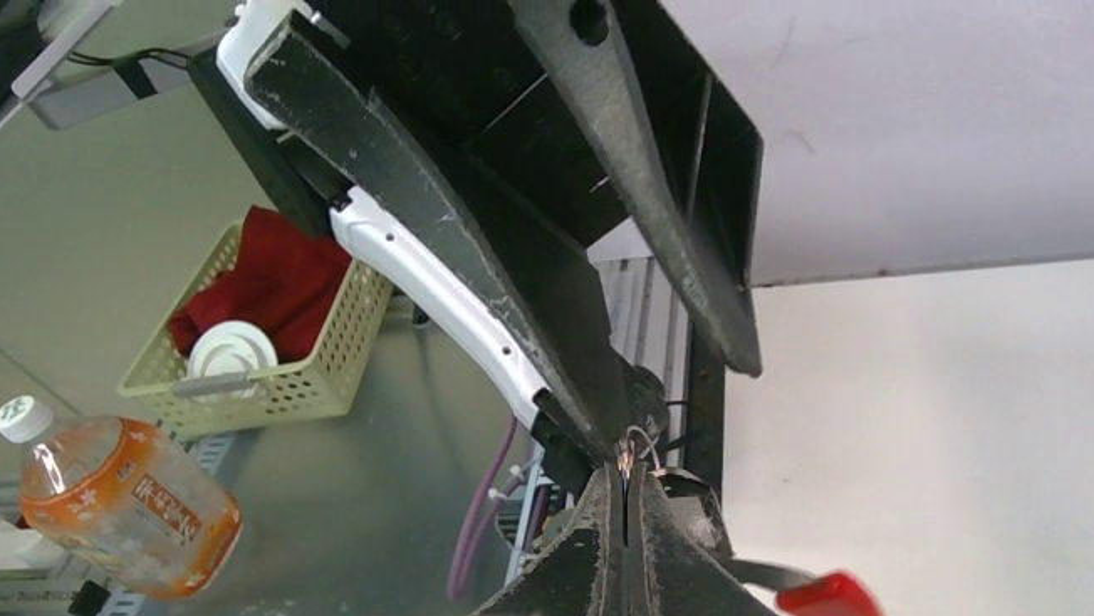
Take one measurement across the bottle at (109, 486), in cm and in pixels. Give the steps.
True size ≈ 10.2 cm
Opposite edges: (70, 549), (147, 425)
Size in the image = √((147 − 70)² + (549 − 425)²) = 146 px
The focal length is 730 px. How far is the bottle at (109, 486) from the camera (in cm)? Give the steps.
Depth = focal length × true size / size in the image = 730 × 10.2 / 146 = 51.0 cm
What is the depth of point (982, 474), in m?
0.539
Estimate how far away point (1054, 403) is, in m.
0.565
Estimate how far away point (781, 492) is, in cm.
56.7
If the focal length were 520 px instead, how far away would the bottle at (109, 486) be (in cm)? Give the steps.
Depth = focal length × true size / size in the image = 520 × 10.2 / 146 = 36.3 cm
